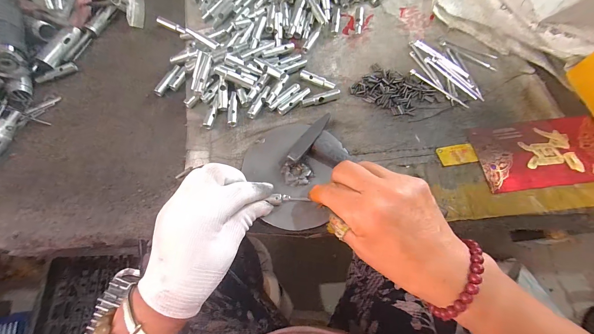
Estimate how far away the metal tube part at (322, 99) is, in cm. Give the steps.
Opposite edges: (300, 104), (340, 93)
True span ≈ 5.6 cm
Span in the image = √((340 - 300)² + (104 - 93)²) = 41 px
Focal length ≈ 250 px
Distance = focal length · true span / span in the image = 250 · 5.6 / 41 = 34.1 cm
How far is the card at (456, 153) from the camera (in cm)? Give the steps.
Opposite edges: (437, 157), (474, 151)
True span ≈ 4.6 cm
Span in the image = √((474 - 437)² + (157 - 151)²) = 37 px
Distance = focal length · true span / span in the image = 250 · 4.6 / 37 = 31.1 cm
